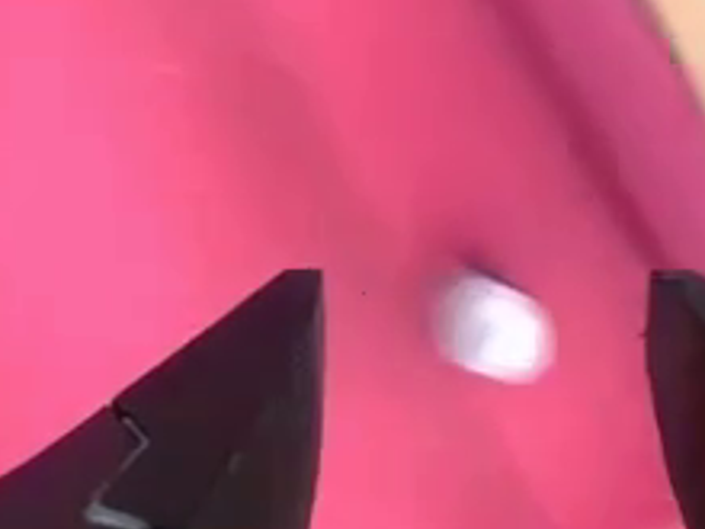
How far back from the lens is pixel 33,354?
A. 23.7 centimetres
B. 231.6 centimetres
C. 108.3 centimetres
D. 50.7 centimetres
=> A.
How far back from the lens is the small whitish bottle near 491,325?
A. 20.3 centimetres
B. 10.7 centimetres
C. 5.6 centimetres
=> A.
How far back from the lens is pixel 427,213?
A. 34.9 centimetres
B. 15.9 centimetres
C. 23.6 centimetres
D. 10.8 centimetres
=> C.
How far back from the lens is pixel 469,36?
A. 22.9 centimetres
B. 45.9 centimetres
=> A.
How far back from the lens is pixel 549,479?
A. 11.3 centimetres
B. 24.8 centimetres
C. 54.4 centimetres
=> B.
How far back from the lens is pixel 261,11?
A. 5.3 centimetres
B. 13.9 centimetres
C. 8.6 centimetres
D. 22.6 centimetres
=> D.
